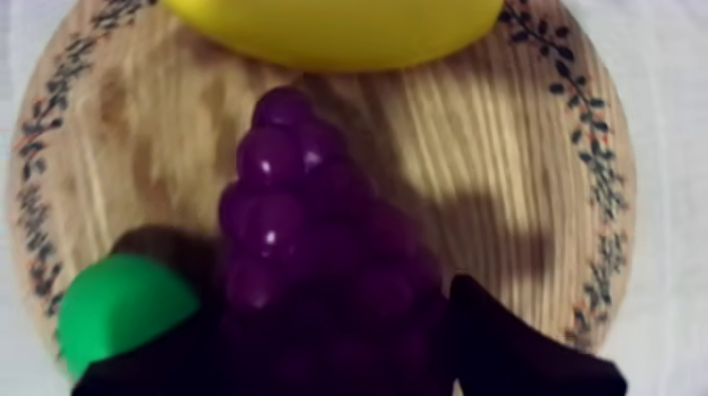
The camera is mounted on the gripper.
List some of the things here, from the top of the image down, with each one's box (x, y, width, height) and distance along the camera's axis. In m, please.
1. round wooden board: [9, 0, 626, 352]; 0.161 m
2. yellow plastic banana: [163, 0, 340, 72]; 0.124 m
3. green plastic ball: [57, 254, 142, 126]; 0.112 m

